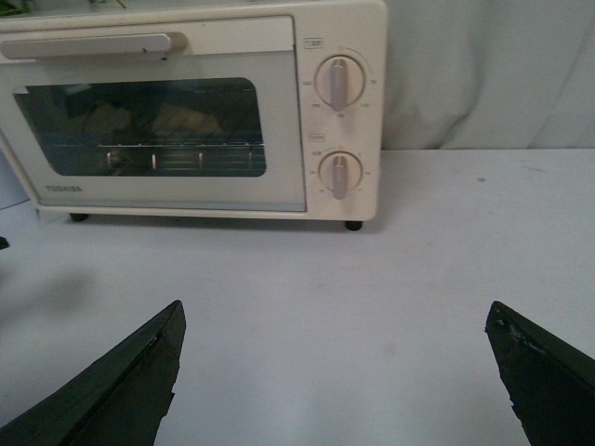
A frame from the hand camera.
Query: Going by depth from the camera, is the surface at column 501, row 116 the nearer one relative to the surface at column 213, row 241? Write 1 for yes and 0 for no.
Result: 0
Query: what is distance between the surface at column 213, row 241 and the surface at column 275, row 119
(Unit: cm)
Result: 14.6
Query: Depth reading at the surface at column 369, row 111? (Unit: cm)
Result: 28.0
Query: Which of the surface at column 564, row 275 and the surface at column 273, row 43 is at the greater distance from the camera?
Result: surface at column 564, row 275
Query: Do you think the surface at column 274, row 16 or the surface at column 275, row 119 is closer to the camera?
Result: surface at column 274, row 16
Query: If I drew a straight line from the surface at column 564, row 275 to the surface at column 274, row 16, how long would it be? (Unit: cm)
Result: 31.2
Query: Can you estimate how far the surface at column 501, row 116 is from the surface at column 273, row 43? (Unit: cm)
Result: 35.1
